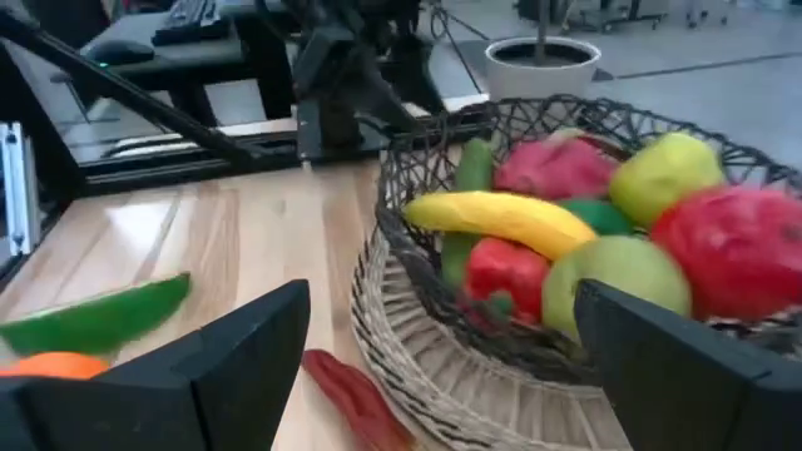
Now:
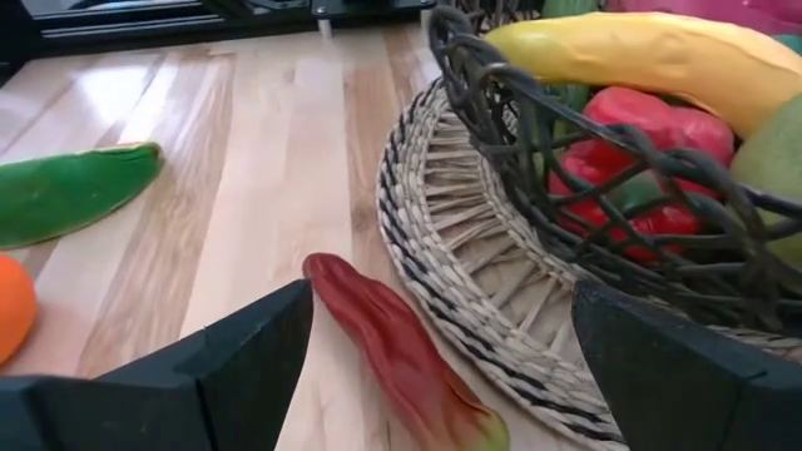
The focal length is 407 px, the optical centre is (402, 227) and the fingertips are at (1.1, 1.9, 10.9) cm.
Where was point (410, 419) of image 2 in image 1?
out of view
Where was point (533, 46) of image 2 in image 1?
[440, 211]
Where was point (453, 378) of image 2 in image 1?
[398, 426]
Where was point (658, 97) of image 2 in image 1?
[510, 243]
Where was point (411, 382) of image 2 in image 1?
[373, 429]
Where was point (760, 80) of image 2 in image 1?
[556, 239]
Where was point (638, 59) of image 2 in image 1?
[496, 223]
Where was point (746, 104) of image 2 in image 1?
[552, 251]
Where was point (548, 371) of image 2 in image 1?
[461, 418]
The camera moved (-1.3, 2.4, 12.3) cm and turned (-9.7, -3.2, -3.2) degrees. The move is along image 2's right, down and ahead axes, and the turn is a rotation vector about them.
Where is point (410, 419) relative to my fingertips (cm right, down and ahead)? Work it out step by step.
Same point in image 1: out of view, so can't triangulate
Depth by eye ≈ 15.0 cm
Right of the camera = (x − centre x) × depth / focal length = (410 − 402) × 15.0 / 407 = 0.3 cm
Down from the camera = (y − centre y) × depth / focal length = (419 − 227) × 15.0 / 407 = 7.1 cm
Offset = (right, down, depth) − fingertips = (0.3, 7.1, 15.0) − (1.1, 1.9, 10.9) = (-0.8, 5.2, 4.1) cm
Between the fingers? no
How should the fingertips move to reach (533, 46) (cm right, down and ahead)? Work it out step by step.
Same point in image 1: (440, 211)
Lens distortion: small
Without the rotation = (440, 211) rotated by (9.7, 3.2, 3.2) degrees = (467, 143)
Shift in y = 143 − 46 = 97 px
Pixels from centre = 143 − 227 = -84 px
Depth = (focal length × move down − pixels from centre × move ahead) / shift = (407 × 2.4 − (-84) × 12.3) / 97 = (976.8 − (-1033.2)) / 97 = 2010 / 97 = 20.7 cm
Right of the camera = (x − centre x) × depth / focal length = (533 − 402) × 20.7 / 407 = 6.7 cm
Down from the camera = (y − centre y) × depth / focal length = (46 − 227) × 20.7 / 407 = -9.2 cm
Offset = (right, down, depth) − fingertips = (6.7, -9.2, 20.7) − (1.1, 1.9, 10.9) = (5.6, -11.1, 9.8) cm
Between the fingers? no
